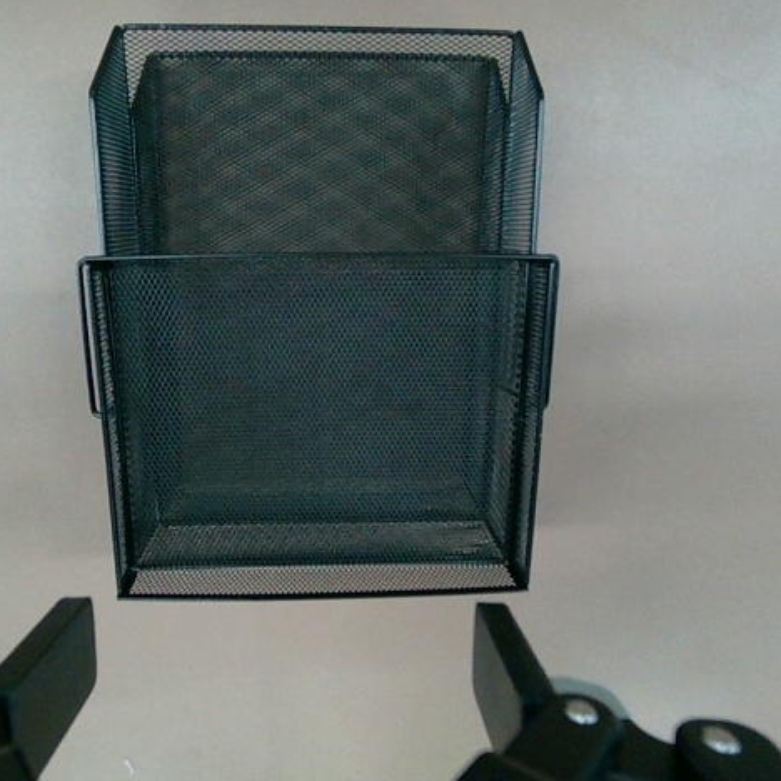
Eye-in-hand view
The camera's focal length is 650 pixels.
Current distance from fingertips to the tray at (314,556)? Reply in plain English. Distance from the fingertips to the tray at (314,556): 25.0 cm.
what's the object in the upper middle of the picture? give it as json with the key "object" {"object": "black wire mesh basket"}
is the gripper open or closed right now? it's open, with its two fingers spread well apart.
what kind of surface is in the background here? it's a plain, pale grey or off-white surface.
